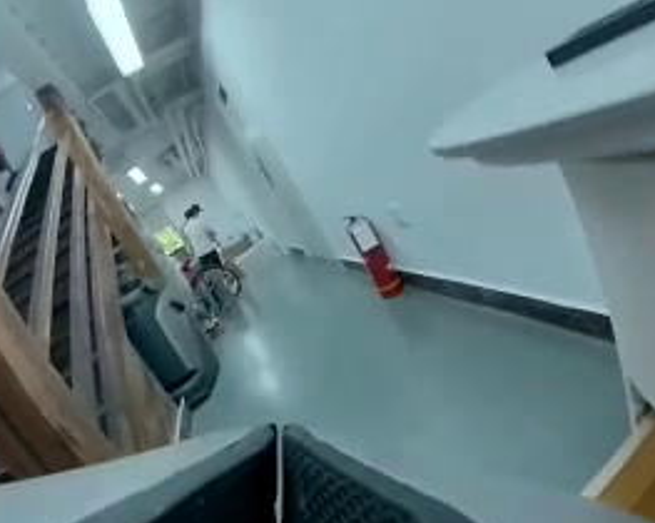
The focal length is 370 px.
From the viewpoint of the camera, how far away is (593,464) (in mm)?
672

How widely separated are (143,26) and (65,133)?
1.152 m

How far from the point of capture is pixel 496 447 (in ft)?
2.882

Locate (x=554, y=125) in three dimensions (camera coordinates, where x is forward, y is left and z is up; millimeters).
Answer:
(139, -94, 55)

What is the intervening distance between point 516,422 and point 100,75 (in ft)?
12.182

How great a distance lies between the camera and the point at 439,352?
4.405ft

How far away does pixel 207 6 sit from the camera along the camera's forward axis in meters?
2.067

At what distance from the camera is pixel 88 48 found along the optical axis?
2.326m

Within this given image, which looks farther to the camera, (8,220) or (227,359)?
(227,359)

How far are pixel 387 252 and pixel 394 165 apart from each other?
2.155ft

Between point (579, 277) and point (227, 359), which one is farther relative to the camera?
point (227, 359)

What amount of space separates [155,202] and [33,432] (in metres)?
4.173

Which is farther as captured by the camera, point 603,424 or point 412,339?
point 412,339

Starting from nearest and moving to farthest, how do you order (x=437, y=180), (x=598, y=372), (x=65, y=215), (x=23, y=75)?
1. (x=598, y=372)
2. (x=437, y=180)
3. (x=65, y=215)
4. (x=23, y=75)

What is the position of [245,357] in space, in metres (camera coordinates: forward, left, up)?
(2.313, 0.519, -0.617)

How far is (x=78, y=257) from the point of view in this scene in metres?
1.303

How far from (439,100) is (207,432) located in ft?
5.616

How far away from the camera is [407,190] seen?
57.57 inches

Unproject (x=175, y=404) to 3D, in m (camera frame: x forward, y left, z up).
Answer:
(1.756, 0.767, -0.742)

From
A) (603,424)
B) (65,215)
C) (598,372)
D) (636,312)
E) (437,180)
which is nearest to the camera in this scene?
(636,312)

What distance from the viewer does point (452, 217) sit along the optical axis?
1299 millimetres

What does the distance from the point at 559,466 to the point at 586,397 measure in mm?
196

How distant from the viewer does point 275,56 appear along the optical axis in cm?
172.1
